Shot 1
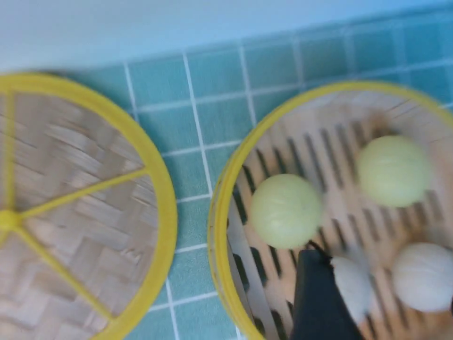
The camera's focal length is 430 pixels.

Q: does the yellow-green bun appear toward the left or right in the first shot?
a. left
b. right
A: b
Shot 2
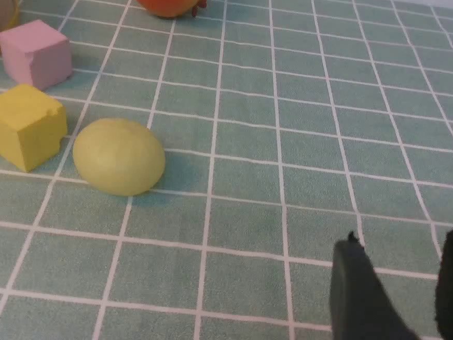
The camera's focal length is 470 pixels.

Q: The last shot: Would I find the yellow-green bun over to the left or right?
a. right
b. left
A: b
